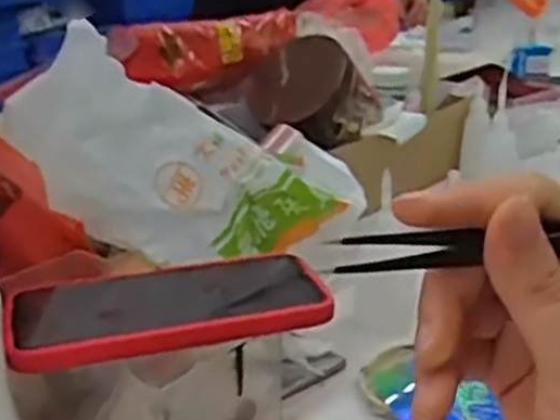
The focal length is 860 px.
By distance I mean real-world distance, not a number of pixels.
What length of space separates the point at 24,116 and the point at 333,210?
0.21 m

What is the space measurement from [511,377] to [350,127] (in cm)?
52.3

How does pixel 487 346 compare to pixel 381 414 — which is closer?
pixel 487 346

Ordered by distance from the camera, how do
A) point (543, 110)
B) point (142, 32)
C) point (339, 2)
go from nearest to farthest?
point (142, 32)
point (543, 110)
point (339, 2)

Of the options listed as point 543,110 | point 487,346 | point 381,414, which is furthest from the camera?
point 543,110

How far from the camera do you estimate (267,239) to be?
1.950ft

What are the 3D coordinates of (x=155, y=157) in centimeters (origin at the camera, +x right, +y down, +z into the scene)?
(-8.0, -3.4, 55.8)

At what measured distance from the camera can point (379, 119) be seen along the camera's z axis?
798mm

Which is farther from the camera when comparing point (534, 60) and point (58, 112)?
point (534, 60)

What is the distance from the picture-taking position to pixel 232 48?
855mm

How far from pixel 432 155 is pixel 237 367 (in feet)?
1.46

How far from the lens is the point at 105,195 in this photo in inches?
21.72

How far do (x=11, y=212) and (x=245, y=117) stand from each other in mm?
322

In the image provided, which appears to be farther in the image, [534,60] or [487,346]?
[534,60]

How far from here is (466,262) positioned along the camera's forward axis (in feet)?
0.86

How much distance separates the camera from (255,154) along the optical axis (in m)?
0.55

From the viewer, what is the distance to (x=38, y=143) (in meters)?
0.54

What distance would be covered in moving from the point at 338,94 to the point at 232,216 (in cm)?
25.9

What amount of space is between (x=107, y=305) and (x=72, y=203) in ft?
0.23

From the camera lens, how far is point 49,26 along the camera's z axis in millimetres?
2671

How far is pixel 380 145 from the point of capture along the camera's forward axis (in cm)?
78.8

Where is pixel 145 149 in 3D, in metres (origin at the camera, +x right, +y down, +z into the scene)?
(-0.086, -0.039, 0.557)

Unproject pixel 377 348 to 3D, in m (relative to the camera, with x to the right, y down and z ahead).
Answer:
(0.065, 0.092, 0.569)
